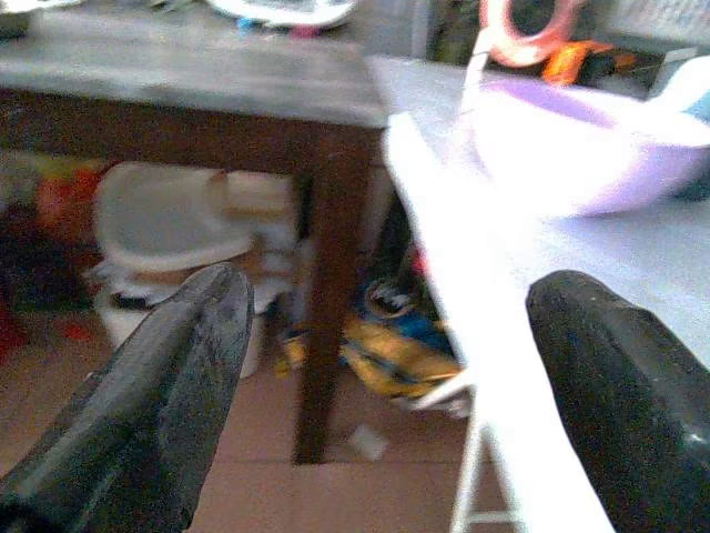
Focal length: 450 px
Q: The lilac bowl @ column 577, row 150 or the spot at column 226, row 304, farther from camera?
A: the lilac bowl @ column 577, row 150
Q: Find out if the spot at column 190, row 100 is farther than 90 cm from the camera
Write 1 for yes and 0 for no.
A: 0
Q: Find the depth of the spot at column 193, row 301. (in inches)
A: approximately 3.0 in
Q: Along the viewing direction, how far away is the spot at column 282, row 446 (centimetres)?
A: approximately 88.8 cm
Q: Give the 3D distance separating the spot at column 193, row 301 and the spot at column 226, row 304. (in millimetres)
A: approximately 8 mm
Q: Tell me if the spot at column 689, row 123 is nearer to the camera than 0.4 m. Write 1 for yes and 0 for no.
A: 1
